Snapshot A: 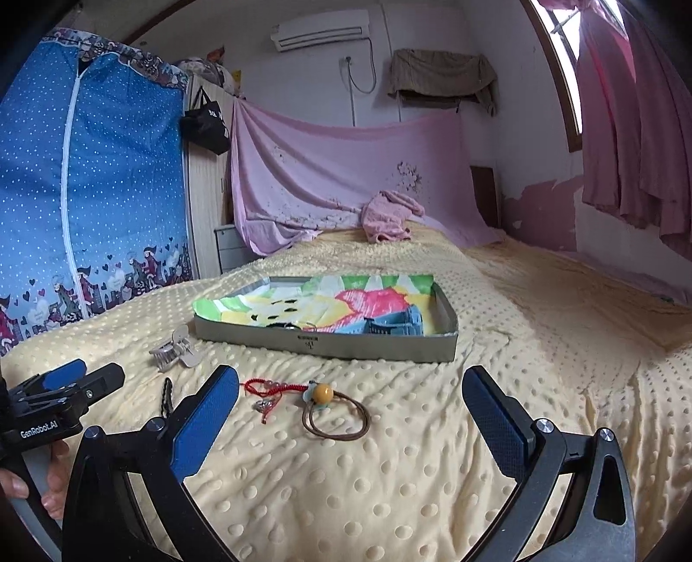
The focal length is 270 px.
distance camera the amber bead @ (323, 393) 210 mm.
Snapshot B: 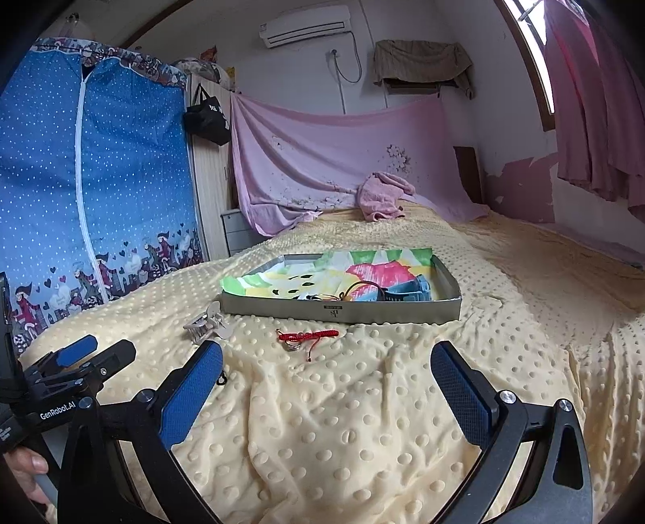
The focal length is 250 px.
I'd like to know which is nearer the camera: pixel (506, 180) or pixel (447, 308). Pixel (447, 308).
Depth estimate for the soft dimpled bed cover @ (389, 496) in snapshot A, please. 130 mm.
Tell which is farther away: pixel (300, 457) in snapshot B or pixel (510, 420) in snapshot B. Pixel (300, 457) in snapshot B.
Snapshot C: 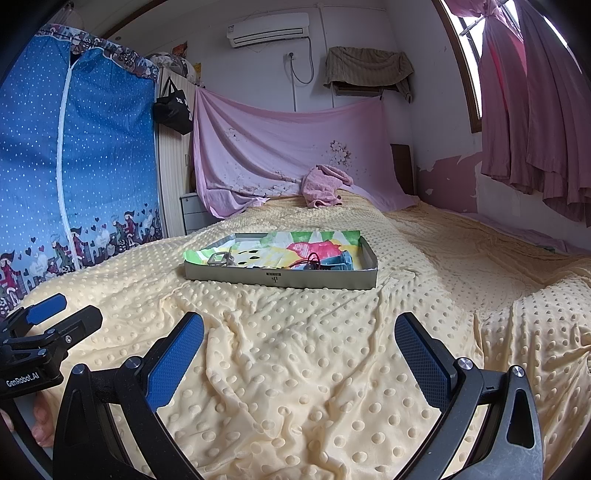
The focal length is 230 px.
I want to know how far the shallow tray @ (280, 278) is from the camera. 355 mm.
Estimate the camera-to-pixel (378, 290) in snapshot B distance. 350 mm.
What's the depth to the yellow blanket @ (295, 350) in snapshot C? 214 mm.
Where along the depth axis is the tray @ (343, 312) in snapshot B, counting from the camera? 306 mm.
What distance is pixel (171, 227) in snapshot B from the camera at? 1039 mm.
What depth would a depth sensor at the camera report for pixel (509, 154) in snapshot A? 1360 mm.
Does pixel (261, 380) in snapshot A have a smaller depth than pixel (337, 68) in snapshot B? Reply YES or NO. YES.
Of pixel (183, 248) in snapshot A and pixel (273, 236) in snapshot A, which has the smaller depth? Pixel (183, 248) in snapshot A.
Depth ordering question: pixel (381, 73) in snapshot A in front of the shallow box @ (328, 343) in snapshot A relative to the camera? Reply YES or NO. NO.
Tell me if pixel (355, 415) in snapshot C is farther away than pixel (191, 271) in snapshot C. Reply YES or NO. NO.
